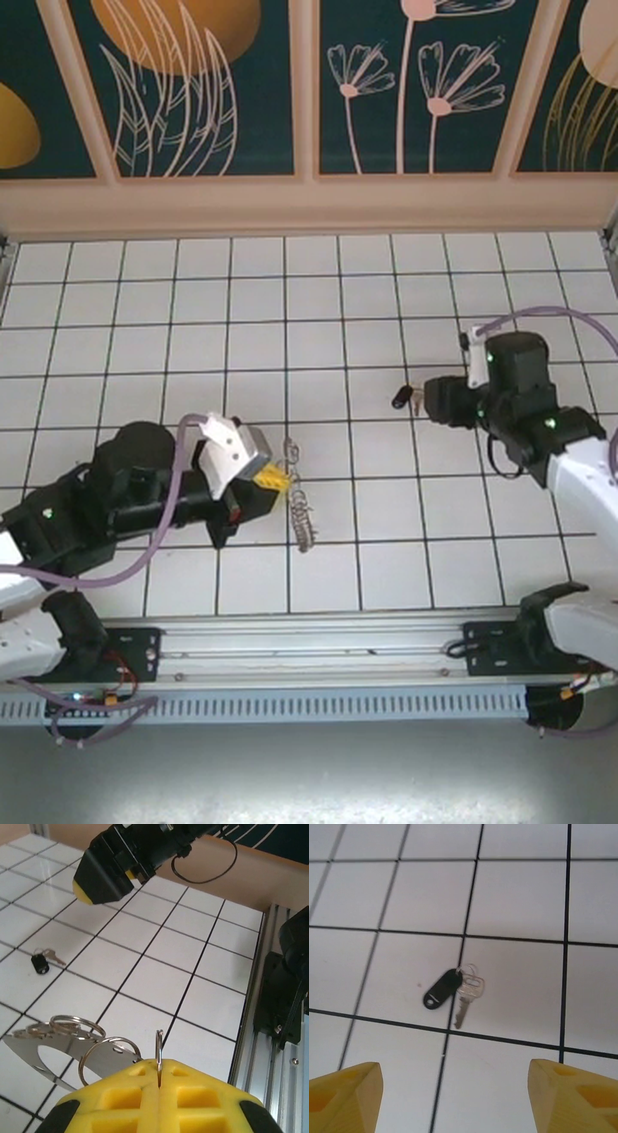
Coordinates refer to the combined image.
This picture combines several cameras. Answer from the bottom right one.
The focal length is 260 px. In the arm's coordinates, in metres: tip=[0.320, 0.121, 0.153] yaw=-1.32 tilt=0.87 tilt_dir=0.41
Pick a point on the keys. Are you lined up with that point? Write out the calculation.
Keys: pixel (448, 983)
Where the gripper would land if lowered straight down: (483, 1080)
Offset right in the image: about -0.029 m
Offset up in the image: about 0.090 m
Image right, in the arm's axes = (cos(yaw), sin(yaw)) = (cos(-1.32), sin(-1.32)) = (0.248, -0.969)
Image up, in the arm's axes = (-sin(yaw), cos(yaw)) = (0.969, 0.248)
Move = offset right * image right + offset up * image up = -0.029 * (0.248, -0.969) + 0.090 * (0.969, 0.248) = (0.080, 0.050) m
New position = tip + move = (0.320, 0.121) + (0.080, 0.050) = (0.400, 0.171) m
Distance to move = sqrt(0.080^2 + 0.050^2) = 0.094 m
Lined up (within 0.02 m)? 0.094 >= 0.02, so no
